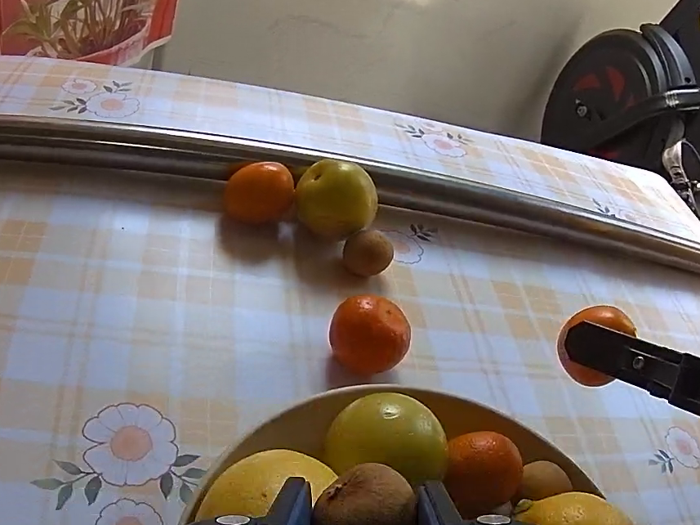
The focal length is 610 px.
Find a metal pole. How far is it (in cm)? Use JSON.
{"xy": [46, 129], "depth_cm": 30.4}
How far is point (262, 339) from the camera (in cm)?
29.0
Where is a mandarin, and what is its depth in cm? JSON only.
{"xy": [370, 334], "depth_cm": 27.9}
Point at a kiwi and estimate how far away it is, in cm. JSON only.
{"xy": [364, 513], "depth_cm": 13.6}
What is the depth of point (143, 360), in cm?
26.0
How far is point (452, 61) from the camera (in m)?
1.437
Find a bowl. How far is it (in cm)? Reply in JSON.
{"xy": [283, 419], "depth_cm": 23.1}
